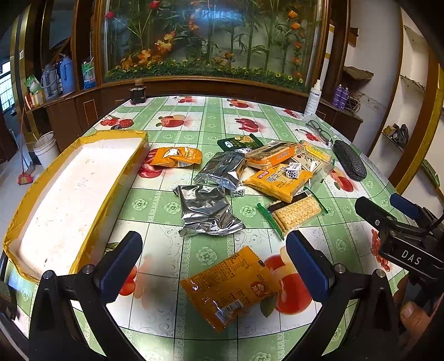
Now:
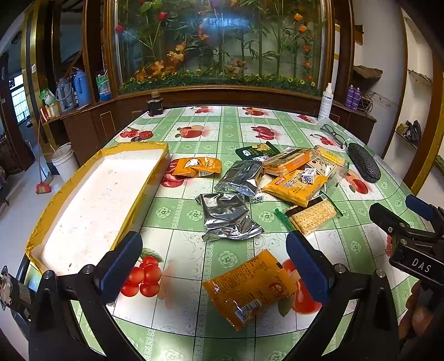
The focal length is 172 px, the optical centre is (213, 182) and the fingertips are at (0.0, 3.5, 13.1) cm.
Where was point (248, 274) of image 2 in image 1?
[228, 272]
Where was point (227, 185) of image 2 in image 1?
[207, 177]
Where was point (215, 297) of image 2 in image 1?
[194, 297]
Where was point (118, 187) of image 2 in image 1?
[94, 177]
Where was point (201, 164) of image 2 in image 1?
[180, 154]
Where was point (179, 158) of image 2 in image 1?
[158, 148]
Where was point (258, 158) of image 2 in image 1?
[241, 150]
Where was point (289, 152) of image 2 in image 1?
[273, 146]
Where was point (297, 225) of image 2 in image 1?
[280, 221]
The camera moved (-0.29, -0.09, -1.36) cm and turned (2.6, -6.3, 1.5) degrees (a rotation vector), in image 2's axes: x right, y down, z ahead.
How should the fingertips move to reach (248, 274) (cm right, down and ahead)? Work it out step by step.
Match in image 1: (228, 272)
Lens distortion: too large to triangulate
Depth by eye ≈ 16.6 cm
Right of the camera ≈ 3.8 cm
Down from the camera ≈ 10.1 cm
Offset = (right, down, depth) - fingertips = (3.8, 10.1, 16.6) - (0.0, 3.5, 13.1) = (3.8, 6.6, 3.5) cm
Between the fingers? no
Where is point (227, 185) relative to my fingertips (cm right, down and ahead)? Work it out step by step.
Match in image 1: (207, 177)
Lens distortion: small
Corrected for the turn = (207, 177) rotated by (-2.6, 6.3, -1.5) degrees = (226, 185)
Shift in x = 226 - 227 = -1 px, too small to triangulate
Depth by eye ≈ 25.5 cm
Right of the camera = (x - centre x) · depth / focal length = (227 - 213) · 25.5 / 172 = 2.1 cm
Down from the camera = (y - centre y) · depth / focal length = (185 - 182) · 25.5 / 172 = 0.4 cm
Offset = (right, down, depth) - fingertips = (2.1, 0.4, 25.5) - (0.0, 3.5, 13.1) = (2.1, -3.1, 12.4) cm
Between the fingers? no
